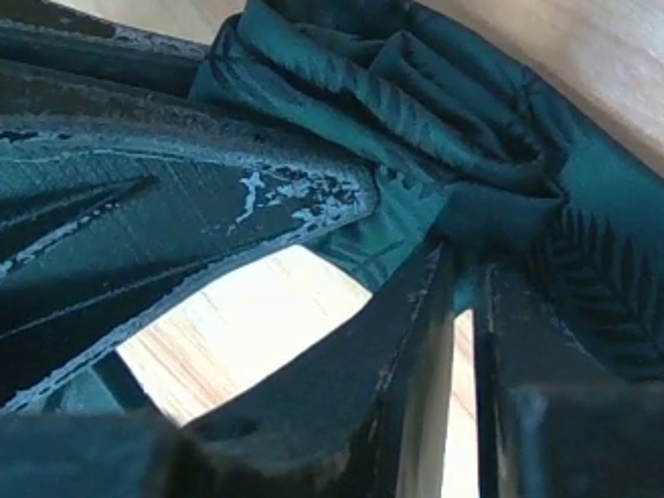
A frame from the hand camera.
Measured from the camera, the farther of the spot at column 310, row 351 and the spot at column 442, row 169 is the spot at column 442, row 169.
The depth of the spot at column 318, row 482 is 54 millimetres.
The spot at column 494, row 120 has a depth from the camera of 132 millimetres.
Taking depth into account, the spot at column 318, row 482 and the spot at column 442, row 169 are 87 millimetres apart.
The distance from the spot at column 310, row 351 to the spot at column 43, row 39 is 60 millimetres.
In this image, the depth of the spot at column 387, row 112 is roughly 132 millimetres.
